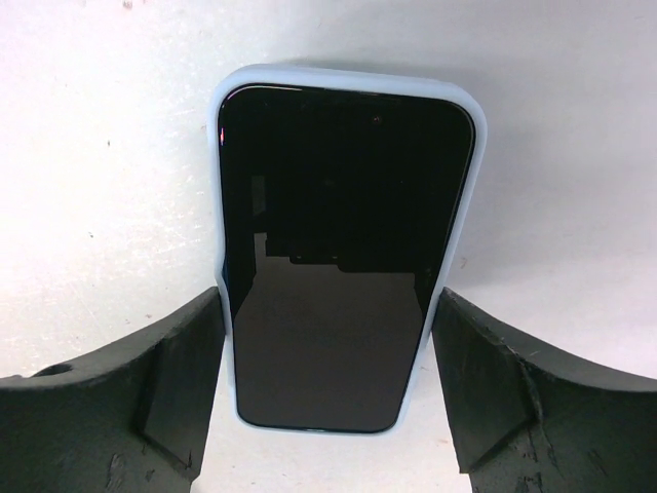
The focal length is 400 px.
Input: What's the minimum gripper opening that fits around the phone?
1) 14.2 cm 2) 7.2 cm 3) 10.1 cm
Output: 2
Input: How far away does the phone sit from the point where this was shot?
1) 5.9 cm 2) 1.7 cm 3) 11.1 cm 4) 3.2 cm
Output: 3
